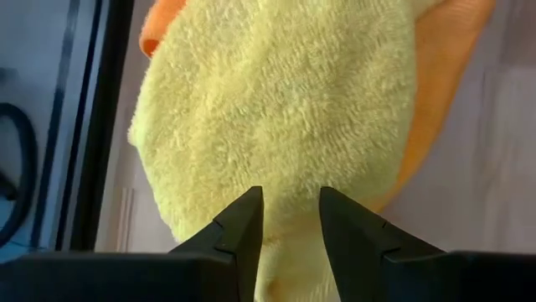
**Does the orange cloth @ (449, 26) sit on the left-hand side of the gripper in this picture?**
no

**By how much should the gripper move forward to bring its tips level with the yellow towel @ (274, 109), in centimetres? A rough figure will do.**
2 cm

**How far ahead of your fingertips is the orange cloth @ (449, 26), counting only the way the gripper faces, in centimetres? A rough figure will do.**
4 cm

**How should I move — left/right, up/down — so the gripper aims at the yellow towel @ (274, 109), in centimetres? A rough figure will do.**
1 cm left; 3 cm up

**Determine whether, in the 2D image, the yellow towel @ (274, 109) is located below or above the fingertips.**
above

